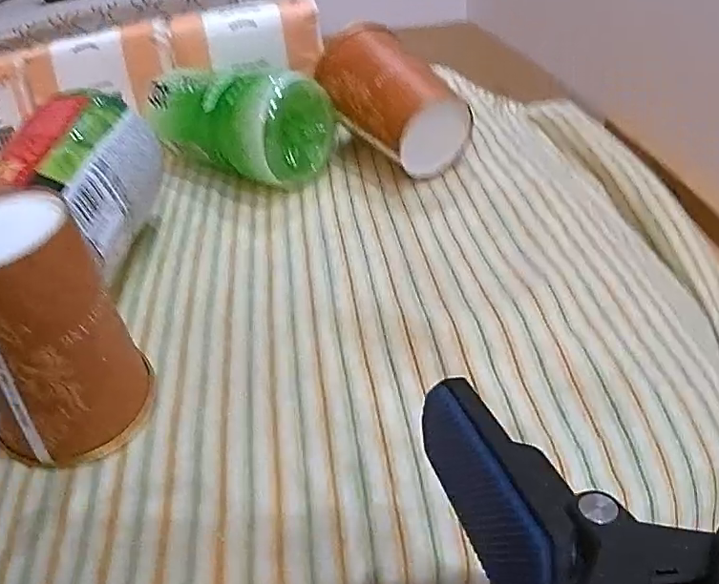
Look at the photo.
Query: Give an estimate of the distance between pixel (222, 517) and pixel (481, 77). In cm, please.
Result: Around 135.9 cm
Query: Which is further into the scene, pixel (235, 519) or pixel (256, 247)?
Result: Pixel (256, 247)
Query: How long would a straight line from pixel (148, 563) to pixel (572, 70) be in cm?
Result: Around 134.6 cm
Query: From this vantage point, how far off is pixel (175, 250) in cm?
Result: Around 29.9 cm
Query: distance pixel (235, 519) and pixel (256, 247)
In cm, please.
Result: Around 15.6 cm
